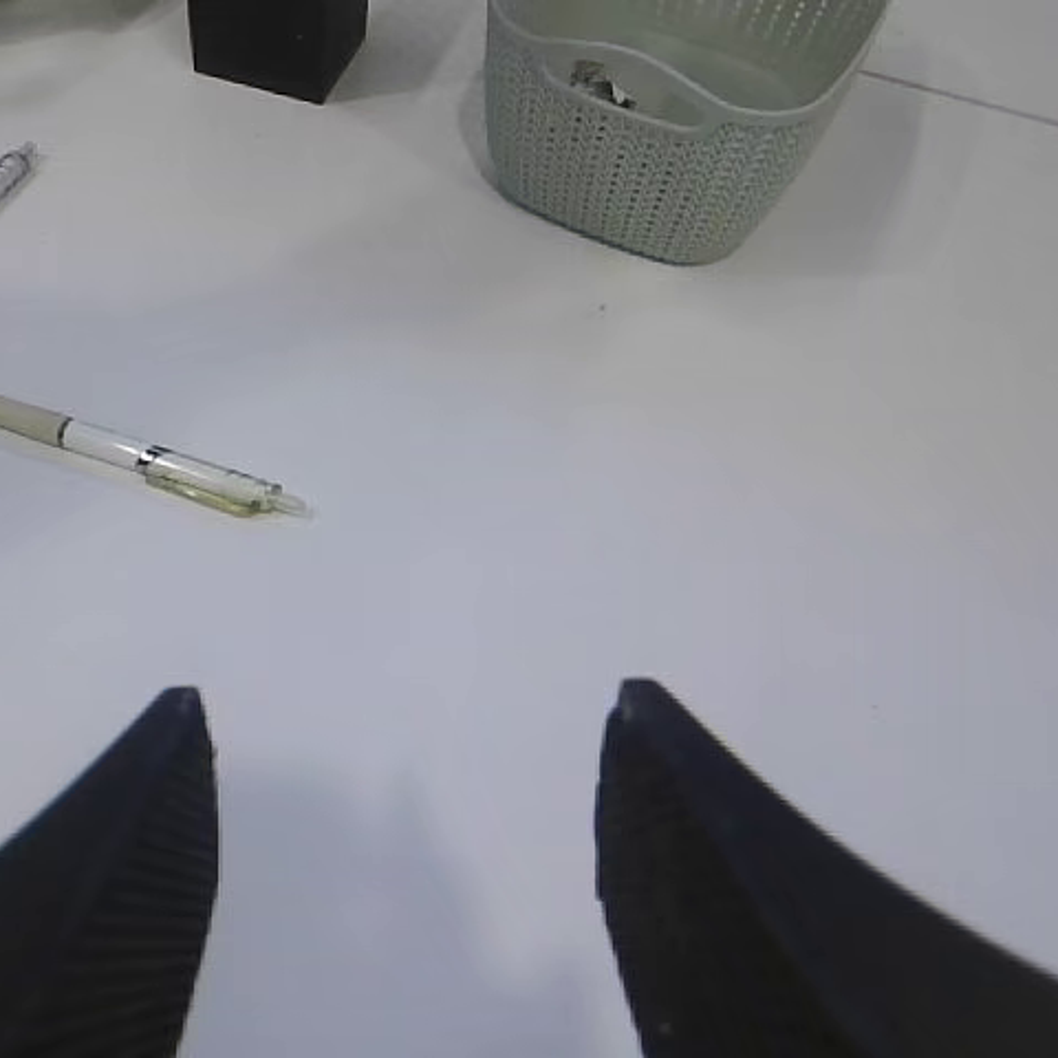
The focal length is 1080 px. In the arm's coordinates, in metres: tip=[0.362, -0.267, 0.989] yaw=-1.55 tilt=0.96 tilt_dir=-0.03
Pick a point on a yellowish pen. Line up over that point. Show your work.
Yellowish pen: pixel (113, 448)
Going straight down, the gripper lands at: (337, 965)
Offset right in the picture ≈ -0.086 m
Offset up in the picture ≈ 0.180 m
Picture right, in the arm's axes = (cos(yaw), sin(yaw)) = (cos(-1.55), sin(-1.55)) = (0.021, -1.000)
Picture up, in the arm's axes = (-sin(yaw), cos(yaw)) = (1.000, 0.021)
Move = offset right · picture right + offset up · picture up = -0.086 · (0.021, -1.000) + 0.180 · (1.000, 0.021) = (0.178, 0.090) m
Target = tip + move = (0.362, -0.267) + (0.178, 0.090) = (0.540, -0.177) m
Length of the move = √(0.178² + 0.090²) = 0.199 m
Lined up before the move (within 0.02 m)? 0.199 ≥ 0.02, so no
